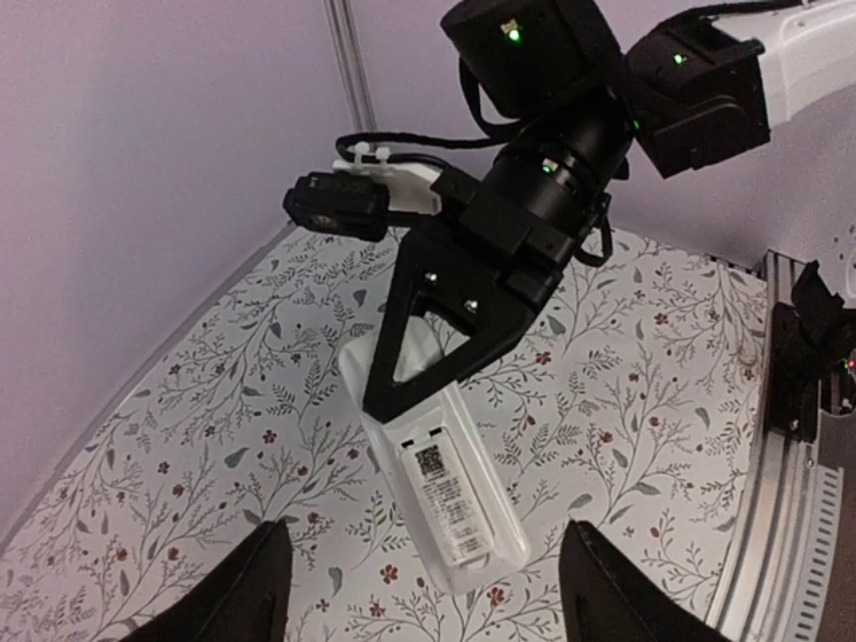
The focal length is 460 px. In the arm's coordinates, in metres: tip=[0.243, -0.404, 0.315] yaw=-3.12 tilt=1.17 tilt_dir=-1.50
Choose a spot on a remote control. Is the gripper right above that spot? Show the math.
Remote control: at (454, 503)
Where the gripper would land: (464, 624)
Error right in the picture ≈ 0.003 m
Error up in the picture ≈ 0.041 m
Picture right, in the arm's axes = (cos(yaw), sin(yaw)) = (cos(-3.12), sin(-3.12)) = (-1.000, -0.022)
Picture up, in the arm's axes = (-sin(yaw), cos(yaw)) = (0.022, -1.000)
Move = error right × picture right + error up × picture up = 0.003 × (-1.000, -0.022) + 0.041 × (0.022, -1.000) = (-0.002, -0.041) m
Target = tip + move = (0.243, -0.404) + (-0.002, -0.041) = (0.241, -0.445) m
Length of the move = √((-0.002)² + (-0.041)²) = 0.041 m
Lined up (within 0.02 m)? 0.041 ≥ 0.02, so no
